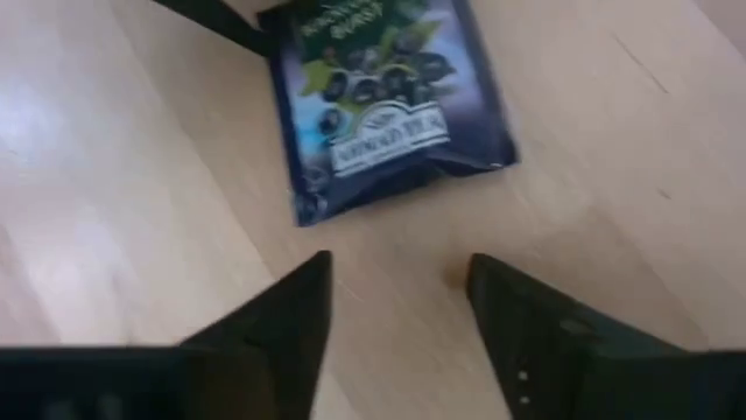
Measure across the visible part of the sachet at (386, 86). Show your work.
Real span ≈ 5.9 cm
Edges: (281, 118), (485, 57)
Span in pixels = √((485 - 281)² + (118 - 57)²) = 213 px
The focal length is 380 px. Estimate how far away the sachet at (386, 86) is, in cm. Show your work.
Depth = focal length · real span / span in pixels = 380 · 5.9 / 213 = 10.5 cm
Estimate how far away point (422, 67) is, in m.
0.10
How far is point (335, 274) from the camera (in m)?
0.11
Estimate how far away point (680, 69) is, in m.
0.09
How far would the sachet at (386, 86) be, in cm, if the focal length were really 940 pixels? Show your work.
Depth = focal length · real span / span in pixels = 940 · 5.9 / 213 = 26.0 cm
